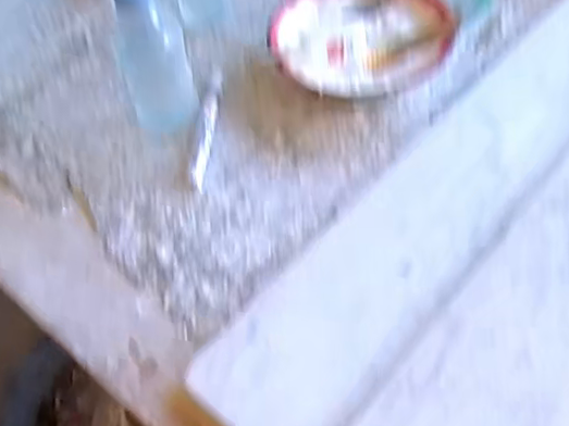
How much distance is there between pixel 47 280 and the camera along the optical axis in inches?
23.92

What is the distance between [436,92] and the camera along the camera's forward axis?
0.693 m

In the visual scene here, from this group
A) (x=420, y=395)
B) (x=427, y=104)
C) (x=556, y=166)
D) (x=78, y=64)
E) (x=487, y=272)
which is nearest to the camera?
(x=420, y=395)

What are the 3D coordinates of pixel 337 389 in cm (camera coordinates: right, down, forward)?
(3.7, 12.4, 50.7)

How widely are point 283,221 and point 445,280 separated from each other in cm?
14.6

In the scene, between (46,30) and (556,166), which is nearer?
(556,166)

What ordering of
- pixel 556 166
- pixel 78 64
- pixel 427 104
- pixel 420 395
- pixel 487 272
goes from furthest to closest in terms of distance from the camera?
pixel 78 64 → pixel 427 104 → pixel 556 166 → pixel 487 272 → pixel 420 395

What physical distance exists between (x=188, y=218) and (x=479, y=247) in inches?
9.62

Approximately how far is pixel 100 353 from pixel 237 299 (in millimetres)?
116

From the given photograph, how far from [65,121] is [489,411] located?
1.563ft

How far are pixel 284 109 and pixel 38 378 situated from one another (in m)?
0.666

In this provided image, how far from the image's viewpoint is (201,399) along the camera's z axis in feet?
1.697

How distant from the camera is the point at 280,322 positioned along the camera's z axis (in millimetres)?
552

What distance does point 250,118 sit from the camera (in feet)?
2.272

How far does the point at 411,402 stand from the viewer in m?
0.495

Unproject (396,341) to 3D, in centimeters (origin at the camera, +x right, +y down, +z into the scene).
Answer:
(8.1, 9.3, 52.5)

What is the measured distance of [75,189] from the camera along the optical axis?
66.3 centimetres

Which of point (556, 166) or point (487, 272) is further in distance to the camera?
point (556, 166)

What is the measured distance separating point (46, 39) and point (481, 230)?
0.514 m

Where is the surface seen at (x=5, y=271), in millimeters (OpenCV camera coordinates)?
(-243, 51, 619)

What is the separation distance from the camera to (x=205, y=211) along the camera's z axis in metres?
0.634

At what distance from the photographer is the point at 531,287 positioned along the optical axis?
54.2cm
